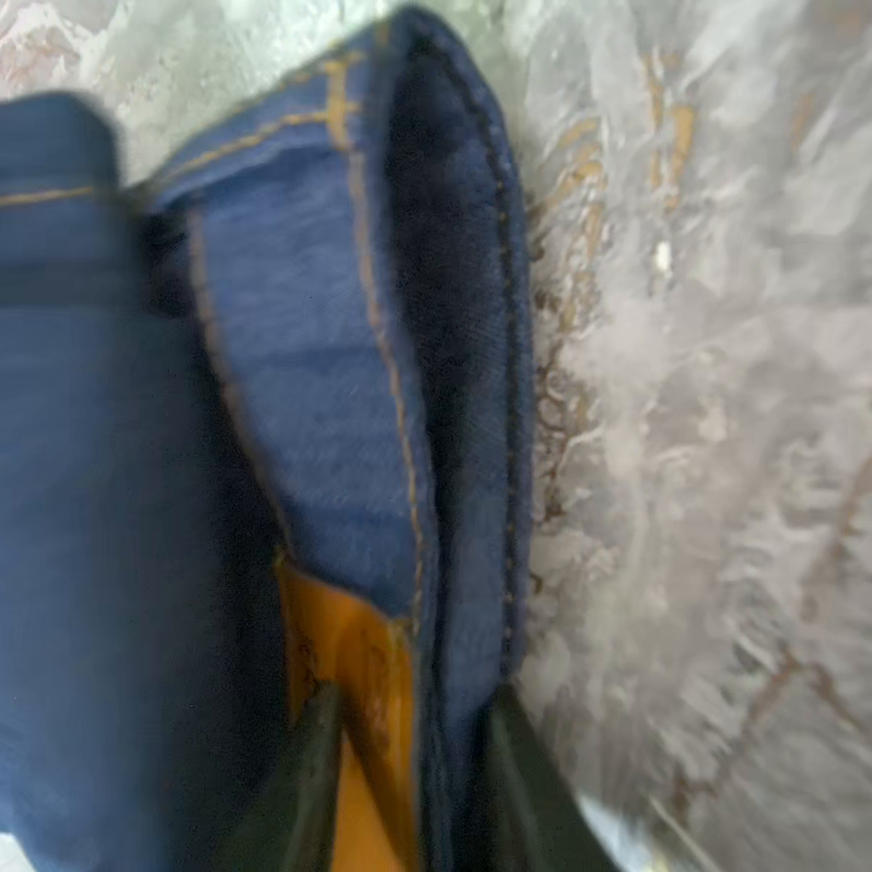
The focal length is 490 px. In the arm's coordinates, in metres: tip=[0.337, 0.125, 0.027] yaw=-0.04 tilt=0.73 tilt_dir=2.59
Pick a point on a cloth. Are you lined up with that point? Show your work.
Cloth: pixel (118, 392)
Where the gripper would land if it went straight down: (402, 706)
Offset right in the image ≈ -0.030 m
Offset up in the image ≈ 0.058 m
Image right, in the arm's axes = (cos(yaw), sin(yaw)) = (cos(-0.04), sin(-0.04)) = (0.999, -0.040)
Image up, in the arm's axes = (-sin(yaw), cos(yaw)) = (0.040, 0.999)
Move = offset right × image right + offset up × image up = -0.030 × (0.999, -0.040) + 0.058 × (0.040, 0.999) = (-0.028, 0.059) m
Goal = tip + move = (0.337, 0.125) + (-0.028, 0.059) = (0.309, 0.184) m
Distance to move = √((-0.028)² + 0.059²) = 0.065 m
Lined up (within 0.02 m)? 0.065 ≥ 0.02, so no
